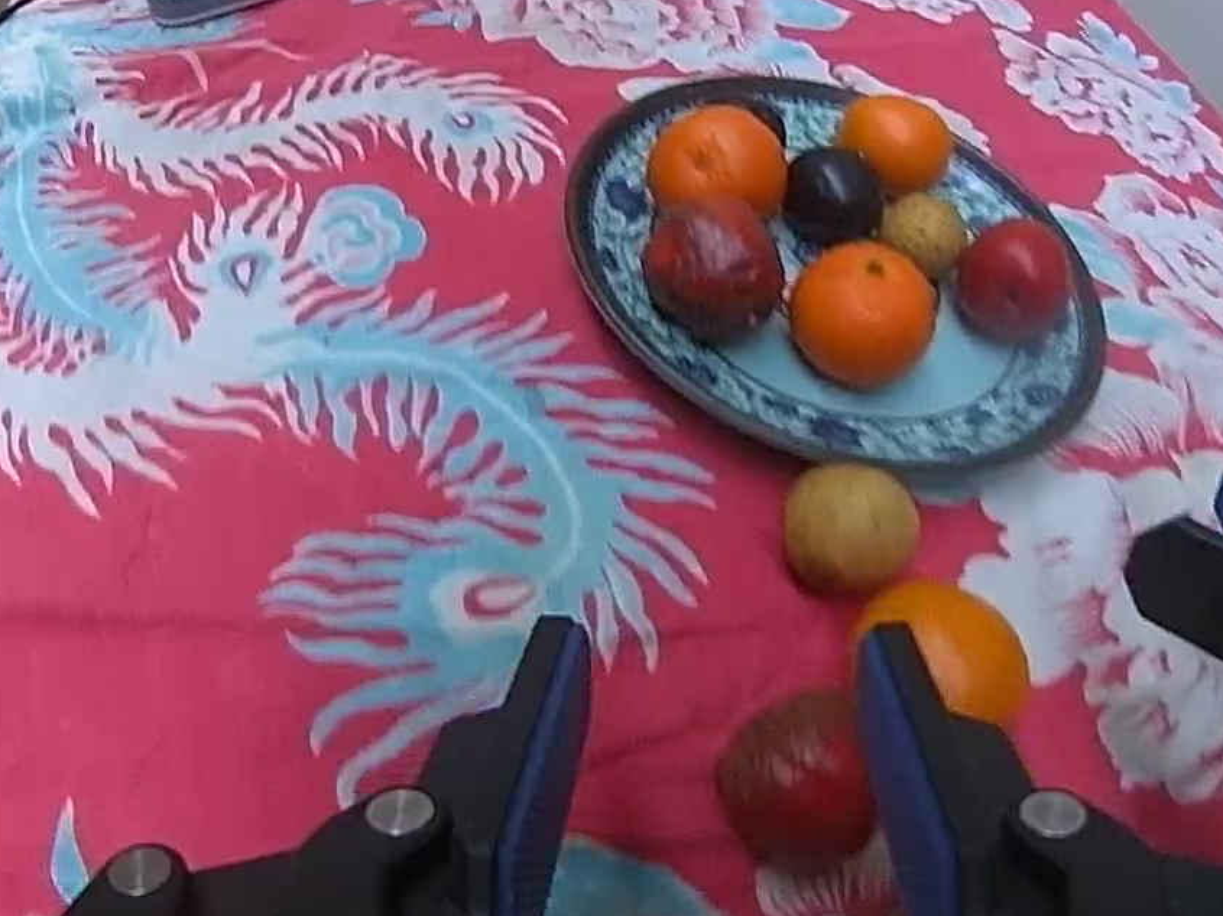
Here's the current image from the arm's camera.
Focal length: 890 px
**Question:** Suppose a leash fixed at the camera lets a toy go as far as the dark red fruit near (x=797, y=802) at most. Could the toy get to the orange near (x=862, y=312)?
**Answer:** no

**Question:** If objects were handed over in order from the top of the image to the bottom, which of the tan fruit near (x=853, y=528) or the orange near (x=862, y=312) would be handed over last?
**Answer:** the tan fruit

**Question:** Suppose scene points in front of the lens get negative z values. Which object's z is the maximum of the two, the dark red fruit near (x=797, y=802) or the orange near (x=862, y=312)?
**Answer:** the dark red fruit

**Question:** Trimming the picture strip by strip from its top, does the tan fruit near (x=853, y=528) survive longer than the dark red fruit near (x=797, y=802)?
**Answer:** no

